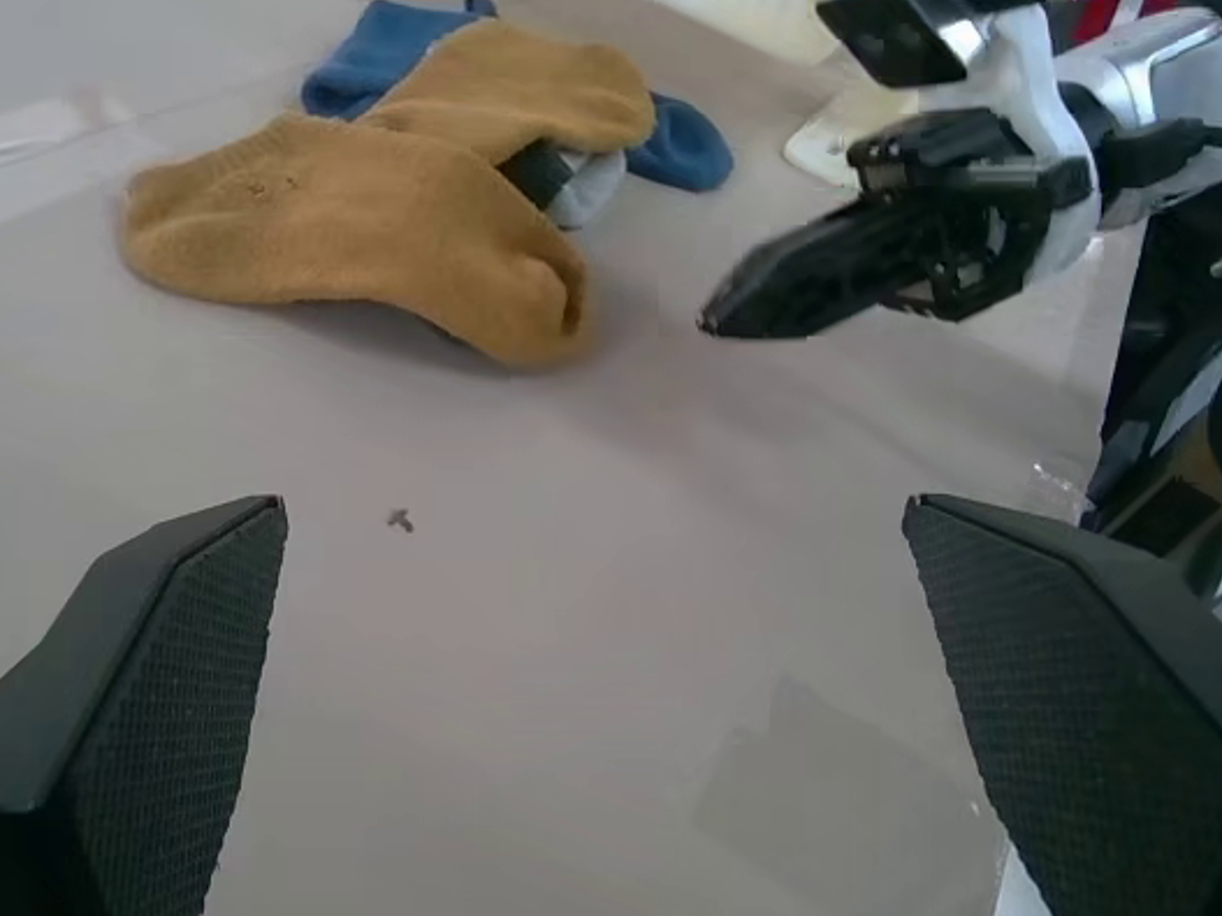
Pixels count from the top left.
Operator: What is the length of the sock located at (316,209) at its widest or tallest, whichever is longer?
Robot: Approximately 166 mm.
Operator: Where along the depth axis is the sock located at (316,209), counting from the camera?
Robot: Its depth is about 317 mm.
